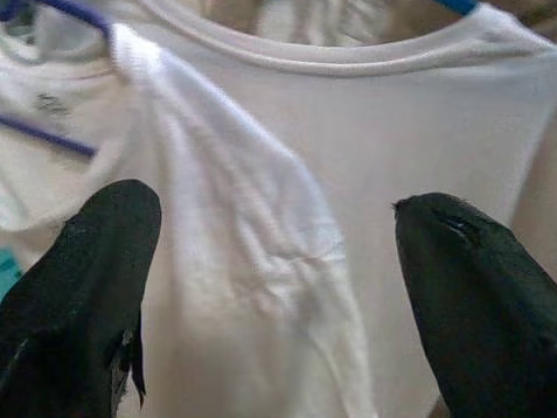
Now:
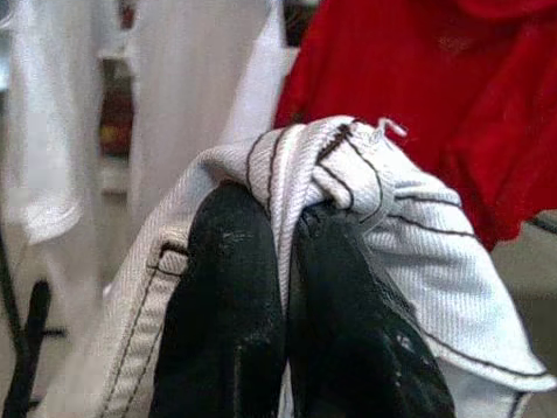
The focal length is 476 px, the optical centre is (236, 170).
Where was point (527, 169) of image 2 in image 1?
out of view
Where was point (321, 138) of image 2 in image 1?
moved
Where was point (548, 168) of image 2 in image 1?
out of view
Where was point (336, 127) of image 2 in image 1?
moved
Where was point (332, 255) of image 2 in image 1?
on the gripper
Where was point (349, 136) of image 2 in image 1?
moved
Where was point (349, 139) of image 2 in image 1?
moved
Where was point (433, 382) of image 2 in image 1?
on the gripper
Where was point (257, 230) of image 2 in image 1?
on the gripper
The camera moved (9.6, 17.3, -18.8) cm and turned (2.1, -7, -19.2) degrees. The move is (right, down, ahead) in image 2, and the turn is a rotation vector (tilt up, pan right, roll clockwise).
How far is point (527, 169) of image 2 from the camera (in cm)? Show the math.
Match in image 1: out of view, so can't triangulate
Estimated depth ≈ 56.7 cm
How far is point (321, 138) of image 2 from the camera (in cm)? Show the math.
Match in image 1: it moved, so can't triangulate
Estimated depth ≈ 8.7 cm
